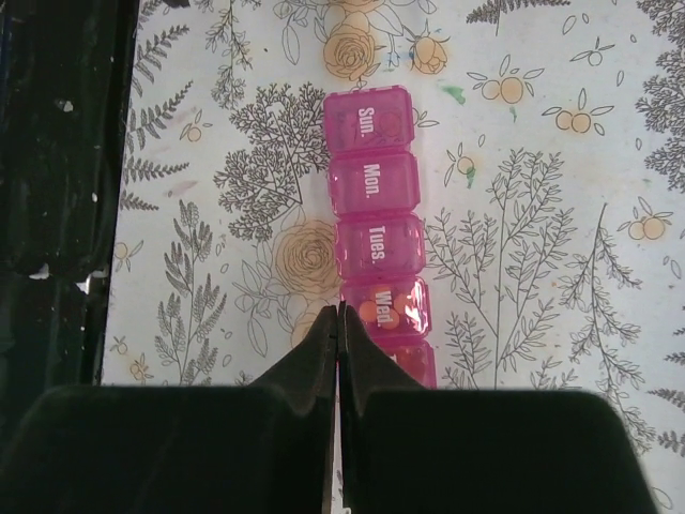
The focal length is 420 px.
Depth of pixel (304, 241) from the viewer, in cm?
Close to 21.3 centimetres.
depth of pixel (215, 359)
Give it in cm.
The depth is 21.8 centimetres.
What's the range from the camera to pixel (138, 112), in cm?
It's about 22.1 centimetres away.
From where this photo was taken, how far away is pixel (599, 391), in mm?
I'd estimate 201 millimetres.
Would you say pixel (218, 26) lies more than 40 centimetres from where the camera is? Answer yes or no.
No
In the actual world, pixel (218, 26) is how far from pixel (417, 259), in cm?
Straight line: 15.9 centimetres.
